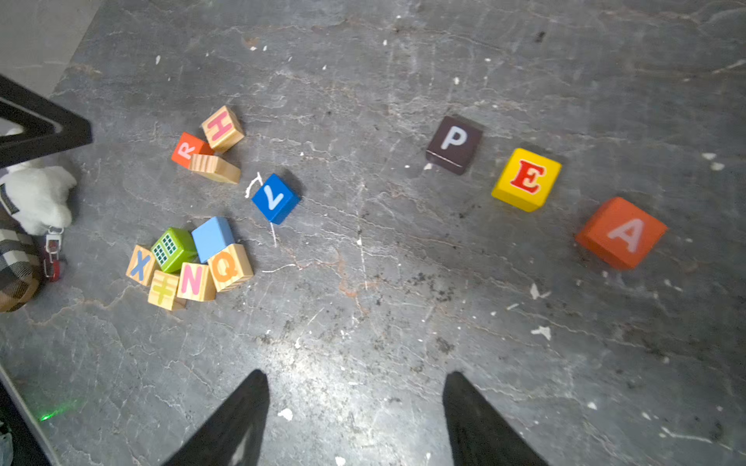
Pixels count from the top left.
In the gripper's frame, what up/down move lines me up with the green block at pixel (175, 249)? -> 0.03 m down
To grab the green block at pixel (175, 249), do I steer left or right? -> left
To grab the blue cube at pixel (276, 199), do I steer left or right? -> left
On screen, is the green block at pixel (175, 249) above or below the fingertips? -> above
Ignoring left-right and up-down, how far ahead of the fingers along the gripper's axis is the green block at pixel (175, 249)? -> 0.14 m
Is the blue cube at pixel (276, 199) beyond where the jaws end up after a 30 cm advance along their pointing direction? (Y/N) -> N
